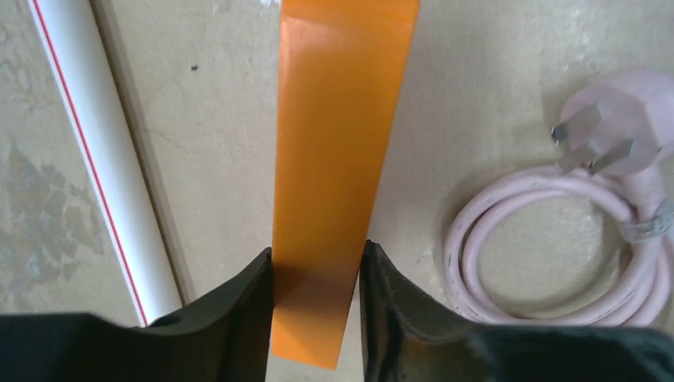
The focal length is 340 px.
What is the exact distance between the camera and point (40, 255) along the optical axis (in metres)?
0.25

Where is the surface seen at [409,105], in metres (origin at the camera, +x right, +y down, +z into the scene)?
(0.032, -0.042, 0.160)

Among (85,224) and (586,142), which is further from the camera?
(85,224)

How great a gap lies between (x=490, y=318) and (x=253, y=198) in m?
0.14

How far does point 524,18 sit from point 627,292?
125 millimetres

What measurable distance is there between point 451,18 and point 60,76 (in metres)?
0.19

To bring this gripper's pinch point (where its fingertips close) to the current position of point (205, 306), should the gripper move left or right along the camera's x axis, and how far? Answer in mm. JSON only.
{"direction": "left", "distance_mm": 26}

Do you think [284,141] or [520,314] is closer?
[284,141]

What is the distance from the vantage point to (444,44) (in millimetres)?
150

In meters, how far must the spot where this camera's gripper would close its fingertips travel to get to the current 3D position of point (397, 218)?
0.05

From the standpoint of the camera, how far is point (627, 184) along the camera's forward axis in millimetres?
130

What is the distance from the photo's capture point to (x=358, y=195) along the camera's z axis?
0.337 ft

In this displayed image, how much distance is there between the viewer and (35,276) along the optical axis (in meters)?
0.26

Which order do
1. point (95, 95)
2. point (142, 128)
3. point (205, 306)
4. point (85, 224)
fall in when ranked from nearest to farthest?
point (205, 306) → point (95, 95) → point (142, 128) → point (85, 224)

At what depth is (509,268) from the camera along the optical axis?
170 mm

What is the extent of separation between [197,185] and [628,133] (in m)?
0.20

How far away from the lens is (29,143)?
22.2 centimetres

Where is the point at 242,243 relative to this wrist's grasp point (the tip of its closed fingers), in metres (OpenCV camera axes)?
(-0.052, 0.005, 0.055)

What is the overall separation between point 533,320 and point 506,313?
0.042 feet

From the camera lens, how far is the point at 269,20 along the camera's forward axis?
0.16 m

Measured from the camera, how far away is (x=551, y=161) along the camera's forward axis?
15.2 cm

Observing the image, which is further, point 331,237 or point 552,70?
point 552,70

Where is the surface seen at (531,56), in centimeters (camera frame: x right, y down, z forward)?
(8.0, -5.8, 14.3)

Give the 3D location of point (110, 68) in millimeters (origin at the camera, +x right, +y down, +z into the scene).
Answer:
(-126, -68, 184)

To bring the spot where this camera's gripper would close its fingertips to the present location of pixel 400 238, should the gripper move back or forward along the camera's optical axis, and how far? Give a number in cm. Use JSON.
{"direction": "forward", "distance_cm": 3.1}

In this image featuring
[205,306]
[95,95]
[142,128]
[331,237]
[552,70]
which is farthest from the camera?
[142,128]

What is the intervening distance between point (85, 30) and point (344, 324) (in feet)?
0.63
